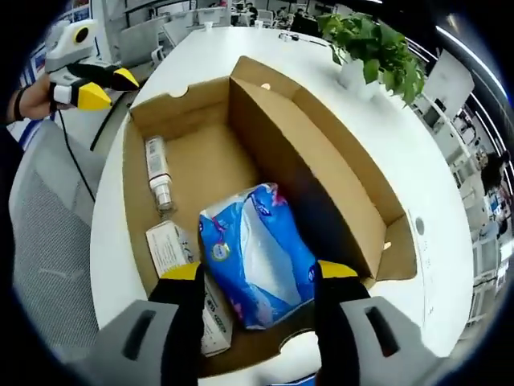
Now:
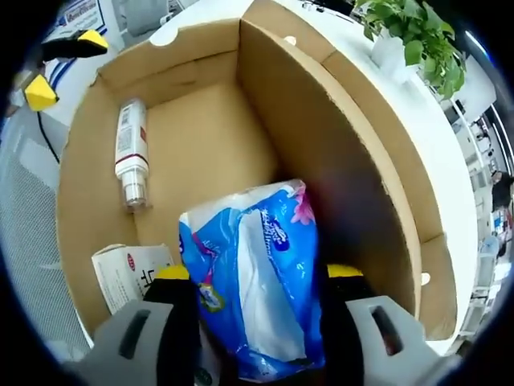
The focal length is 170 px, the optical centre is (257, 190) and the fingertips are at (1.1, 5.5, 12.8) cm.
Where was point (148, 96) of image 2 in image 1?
[166, 133]
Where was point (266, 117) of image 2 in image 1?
[249, 145]
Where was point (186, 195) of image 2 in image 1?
[200, 201]
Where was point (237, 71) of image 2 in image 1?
[228, 115]
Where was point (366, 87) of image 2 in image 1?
[325, 114]
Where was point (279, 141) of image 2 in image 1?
[261, 162]
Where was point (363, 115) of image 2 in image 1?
[324, 137]
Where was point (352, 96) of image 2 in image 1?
[315, 121]
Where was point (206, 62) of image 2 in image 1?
[206, 109]
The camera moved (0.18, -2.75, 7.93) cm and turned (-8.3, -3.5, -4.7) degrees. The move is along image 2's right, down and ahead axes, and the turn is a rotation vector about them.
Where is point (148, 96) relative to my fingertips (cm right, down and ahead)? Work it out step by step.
Match in image 1: (166, 133)
Lens distortion: too large to triangulate
Depth ≈ 14.1 cm
Right of the camera ≈ -12.3 cm
Down from the camera ≈ -10.5 cm
Offset = (right, down, depth) - fingertips = (-12.3, -10.5, 14.1) - (1.1, 5.5, 12.8) = (-13.4, -16.0, 1.3) cm
If I closed now, would that point be between the fingertips? no
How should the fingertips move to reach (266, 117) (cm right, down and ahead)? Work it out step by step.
Match in image 1: (249, 145)
Lens distortion: small
Without the rotation = (249, 145) rotated by (8.3, 3.5, 4.7) degrees = (264, 117)
Shift in x = 264 - 266 = -2 px, too small to triangulate
Depth ≈ 14.4 cm
Right of the camera ≈ 0.8 cm
Down from the camera ≈ -6.6 cm
Offset = (right, down, depth) - fingertips = (0.8, -6.6, 14.4) - (1.1, 5.5, 12.8) = (-0.3, -12.1, 1.6) cm
If I closed now, would that point be between the fingertips? no
